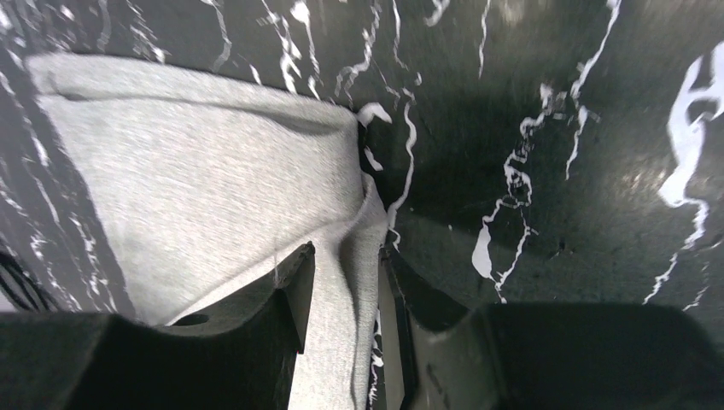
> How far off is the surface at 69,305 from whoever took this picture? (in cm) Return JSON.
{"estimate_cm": 47.4}
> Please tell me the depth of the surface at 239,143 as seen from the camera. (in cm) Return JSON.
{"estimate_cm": 19.9}
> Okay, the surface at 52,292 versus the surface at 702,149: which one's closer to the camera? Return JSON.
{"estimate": "surface at 702,149"}
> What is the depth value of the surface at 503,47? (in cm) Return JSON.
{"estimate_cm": 12.4}
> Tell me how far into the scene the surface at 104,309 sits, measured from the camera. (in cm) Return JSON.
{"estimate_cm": 42.0}
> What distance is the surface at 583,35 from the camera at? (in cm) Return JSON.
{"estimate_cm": 11.2}
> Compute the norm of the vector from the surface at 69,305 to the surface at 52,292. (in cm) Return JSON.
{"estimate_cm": 3.7}
